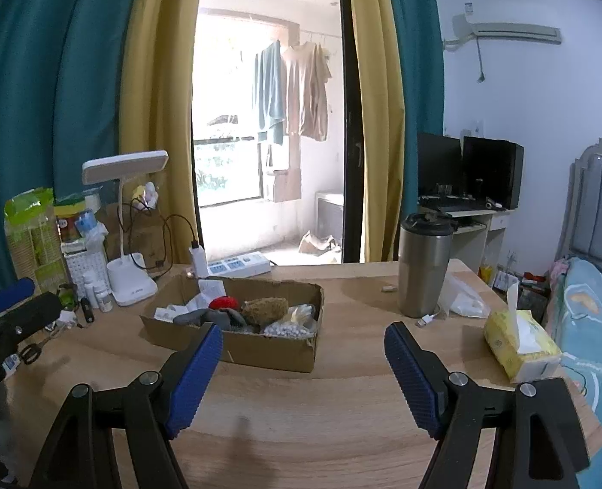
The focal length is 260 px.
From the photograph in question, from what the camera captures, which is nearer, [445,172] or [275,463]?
[275,463]

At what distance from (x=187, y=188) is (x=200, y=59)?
1620 mm

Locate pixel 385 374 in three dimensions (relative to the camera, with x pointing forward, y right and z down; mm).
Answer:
(305, 112, 170)

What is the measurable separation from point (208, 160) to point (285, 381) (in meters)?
2.31

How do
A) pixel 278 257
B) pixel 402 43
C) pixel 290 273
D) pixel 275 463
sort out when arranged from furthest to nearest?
pixel 278 257, pixel 402 43, pixel 290 273, pixel 275 463

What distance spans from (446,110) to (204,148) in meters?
2.13

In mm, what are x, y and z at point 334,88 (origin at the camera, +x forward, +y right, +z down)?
(1578, 229, -1073)

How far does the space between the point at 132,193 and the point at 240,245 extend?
6.723 feet

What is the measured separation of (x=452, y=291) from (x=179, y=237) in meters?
0.68

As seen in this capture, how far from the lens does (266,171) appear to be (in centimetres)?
256.6

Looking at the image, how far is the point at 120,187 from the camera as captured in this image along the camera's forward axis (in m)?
0.39

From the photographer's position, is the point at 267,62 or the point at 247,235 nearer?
the point at 267,62

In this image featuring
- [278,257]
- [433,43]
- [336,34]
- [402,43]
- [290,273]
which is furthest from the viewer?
[278,257]

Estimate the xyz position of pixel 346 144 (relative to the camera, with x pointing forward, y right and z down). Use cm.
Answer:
(125.1, 22.9, -50.4)

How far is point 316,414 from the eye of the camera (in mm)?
256

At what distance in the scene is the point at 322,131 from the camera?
166.6 cm

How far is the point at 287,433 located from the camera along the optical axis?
0.760 ft

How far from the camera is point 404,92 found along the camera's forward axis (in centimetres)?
96.5

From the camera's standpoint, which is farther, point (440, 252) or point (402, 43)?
point (402, 43)

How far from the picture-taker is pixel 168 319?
326mm

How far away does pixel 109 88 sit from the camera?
20.60 inches

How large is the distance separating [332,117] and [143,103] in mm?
1351

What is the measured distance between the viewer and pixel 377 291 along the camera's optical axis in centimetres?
50.4
